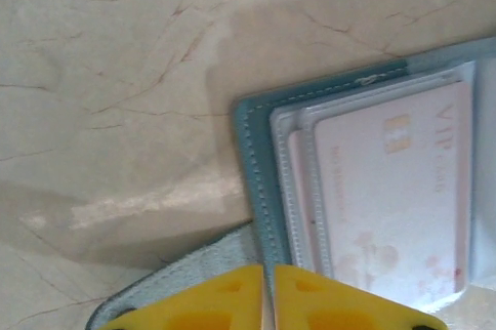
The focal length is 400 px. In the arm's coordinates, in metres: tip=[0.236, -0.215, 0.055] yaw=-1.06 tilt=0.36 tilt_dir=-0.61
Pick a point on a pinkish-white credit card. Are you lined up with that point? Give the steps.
Pinkish-white credit card: at (395, 194)
Spot straight below the gripper: (228, 211)
Offset right in the image ≈ 0.053 m
Offset up in the image ≈ 0.002 m
Image right, in the arm's axes = (cos(yaw), sin(yaw)) = (cos(-1.06), sin(-1.06)) = (0.489, -0.872)
Image up, in the arm's axes = (-sin(yaw), cos(yaw)) = (0.872, 0.489)
Move = offset right × image right + offset up × image up = 0.053 × (0.489, -0.872) + 0.002 × (0.872, 0.489) = (0.028, -0.045) m
Goal = tip + move = (0.236, -0.215) + (0.028, -0.045) = (0.264, -0.260) m
Length of the move = √(0.028² + (-0.045)²) = 0.053 m
Lined up (within 0.02 m)? 0.053 ≥ 0.02, so no
